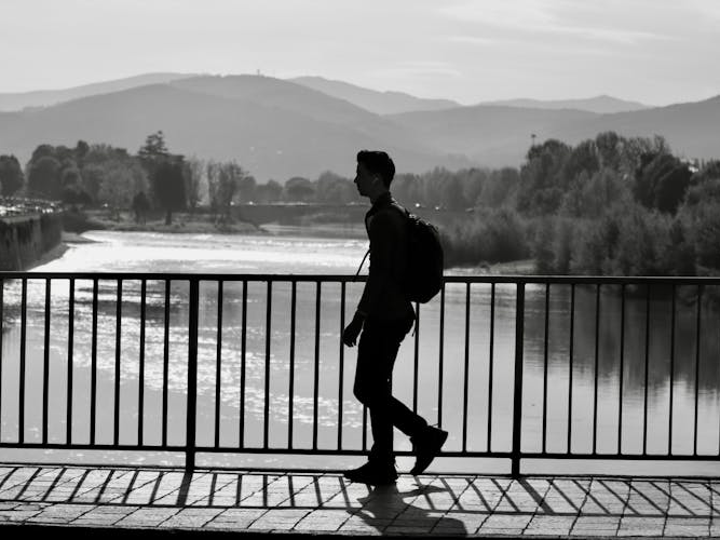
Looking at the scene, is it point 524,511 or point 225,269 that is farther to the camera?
point 225,269

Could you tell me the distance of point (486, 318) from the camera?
45.8 meters

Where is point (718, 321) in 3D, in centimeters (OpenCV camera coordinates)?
(1279, 183, 4938)

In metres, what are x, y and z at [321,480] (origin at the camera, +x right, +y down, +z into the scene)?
(-0.21, 1.12, 7.36)

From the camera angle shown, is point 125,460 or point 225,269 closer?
point 125,460

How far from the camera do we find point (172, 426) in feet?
83.3

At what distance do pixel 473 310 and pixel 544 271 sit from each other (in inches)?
977

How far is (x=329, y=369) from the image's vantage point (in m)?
31.0

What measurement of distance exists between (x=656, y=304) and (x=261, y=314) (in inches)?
745

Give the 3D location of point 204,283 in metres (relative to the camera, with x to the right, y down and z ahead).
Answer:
(-6.59, 0.57, 58.42)

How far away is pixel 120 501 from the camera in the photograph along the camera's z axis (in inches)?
261

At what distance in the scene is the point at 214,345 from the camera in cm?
3621

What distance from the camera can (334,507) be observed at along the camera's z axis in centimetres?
665

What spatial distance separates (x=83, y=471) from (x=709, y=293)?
48745 millimetres

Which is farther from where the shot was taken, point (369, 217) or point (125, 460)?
point (125, 460)

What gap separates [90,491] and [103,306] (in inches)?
1688

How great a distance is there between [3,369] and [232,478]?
25.7 meters

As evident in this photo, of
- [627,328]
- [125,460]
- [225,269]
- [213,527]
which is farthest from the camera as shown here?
[225,269]

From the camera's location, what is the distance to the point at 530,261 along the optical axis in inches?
3142

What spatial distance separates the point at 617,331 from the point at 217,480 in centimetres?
3901

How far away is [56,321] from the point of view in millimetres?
41081

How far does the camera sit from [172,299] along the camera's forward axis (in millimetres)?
50514

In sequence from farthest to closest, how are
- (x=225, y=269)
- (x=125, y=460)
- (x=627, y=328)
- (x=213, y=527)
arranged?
1. (x=225, y=269)
2. (x=627, y=328)
3. (x=125, y=460)
4. (x=213, y=527)
